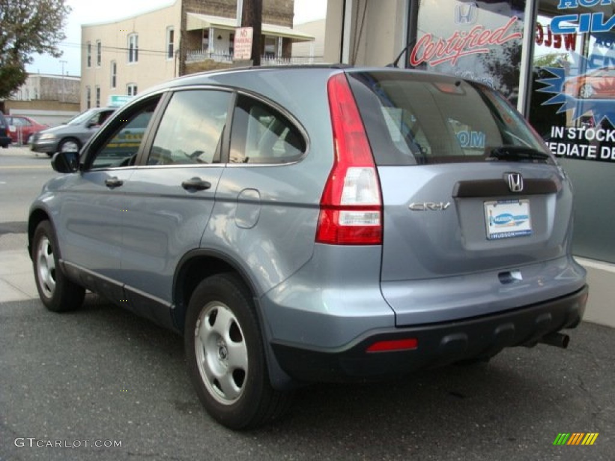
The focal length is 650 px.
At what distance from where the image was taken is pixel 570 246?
3572 mm

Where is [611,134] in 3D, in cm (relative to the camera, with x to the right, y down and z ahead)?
(266, -84, 571)

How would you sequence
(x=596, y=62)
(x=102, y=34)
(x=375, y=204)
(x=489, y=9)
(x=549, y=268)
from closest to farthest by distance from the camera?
(x=375, y=204)
(x=549, y=268)
(x=596, y=62)
(x=489, y=9)
(x=102, y=34)

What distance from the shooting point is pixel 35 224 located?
5.55 m

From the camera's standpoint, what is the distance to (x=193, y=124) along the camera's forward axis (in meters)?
3.81

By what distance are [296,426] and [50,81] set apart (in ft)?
242

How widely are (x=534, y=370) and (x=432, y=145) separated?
2.11 metres

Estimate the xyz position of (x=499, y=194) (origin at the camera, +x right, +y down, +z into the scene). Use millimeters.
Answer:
(909, -172, 3084)

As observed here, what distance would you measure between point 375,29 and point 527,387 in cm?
555

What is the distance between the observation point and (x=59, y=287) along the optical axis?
203 inches

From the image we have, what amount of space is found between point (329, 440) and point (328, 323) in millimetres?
889

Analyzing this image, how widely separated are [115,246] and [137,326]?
106 centimetres

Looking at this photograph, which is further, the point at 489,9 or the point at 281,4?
the point at 281,4

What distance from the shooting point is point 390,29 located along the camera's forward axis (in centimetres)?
806

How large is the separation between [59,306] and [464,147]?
11.8 feet

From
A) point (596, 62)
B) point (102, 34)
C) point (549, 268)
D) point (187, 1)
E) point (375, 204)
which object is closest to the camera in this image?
point (375, 204)

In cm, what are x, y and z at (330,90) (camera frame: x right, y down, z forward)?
(10, -64, 299)

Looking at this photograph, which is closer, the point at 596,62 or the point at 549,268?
the point at 549,268

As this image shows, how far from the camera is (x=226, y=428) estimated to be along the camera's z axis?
3352mm

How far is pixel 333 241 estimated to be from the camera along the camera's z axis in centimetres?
275

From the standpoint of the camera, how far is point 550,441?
3.37 meters

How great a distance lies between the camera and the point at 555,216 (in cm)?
340

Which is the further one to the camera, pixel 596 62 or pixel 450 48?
pixel 450 48
